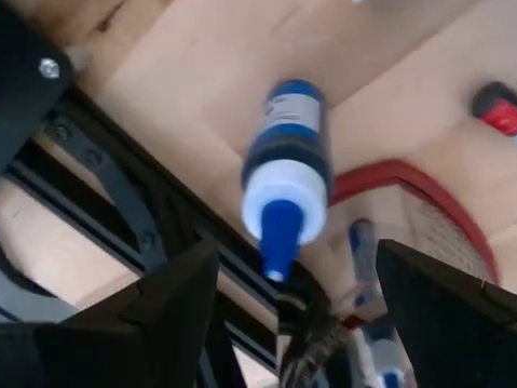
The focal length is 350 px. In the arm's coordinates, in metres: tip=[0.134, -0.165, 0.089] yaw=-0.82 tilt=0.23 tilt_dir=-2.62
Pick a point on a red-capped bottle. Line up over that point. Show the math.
Red-capped bottle: at (504, 110)
Where the gripper would land: (300, 256)
Offset right in the image ≈ 0.103 m
Offset up in the image ≈ 0.018 m
Image right, in the arm's axes = (cos(yaw), sin(yaw)) = (cos(-0.82), sin(-0.82)) = (0.682, -0.731)
Image up, in the arm's axes = (-sin(yaw), cos(yaw)) = (0.731, 0.682)
Move = offset right × image right + offset up × image up = 0.103 × (0.682, -0.731) + 0.018 × (0.731, 0.682) = (0.083, -0.063) m
Goal = tip + move = (0.134, -0.165) + (0.083, -0.063) = (0.217, -0.228) m
Length of the move = √(0.083² + (-0.063)²) = 0.104 m
Lined up already (within 0.02 m)? 0.104 ≥ 0.02, so no
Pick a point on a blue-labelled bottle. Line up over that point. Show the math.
Blue-labelled bottle: at (288, 171)
Where the gripper would land: (300, 256)
Offset right in the image ≈ -0.004 m
Offset up in the image ≈ 0.020 m
Image right, in the arm's axes = (cos(yaw), sin(yaw)) = (cos(-0.82), sin(-0.82)) = (0.682, -0.731)
Image up, in the arm's axes = (-sin(yaw), cos(yaw)) = (0.731, 0.682)
Move = offset right × image right + offset up × image up = -0.004 × (0.682, -0.731) + 0.020 × (0.731, 0.682) = (0.012, 0.017) m
Goal = tip + move = (0.134, -0.165) + (0.012, 0.017) = (0.146, -0.148) m
Length of the move = √(0.012² + 0.017²) = 0.021 m
Lined up already (within 0.02 m)? 0.021 ≥ 0.02, so no
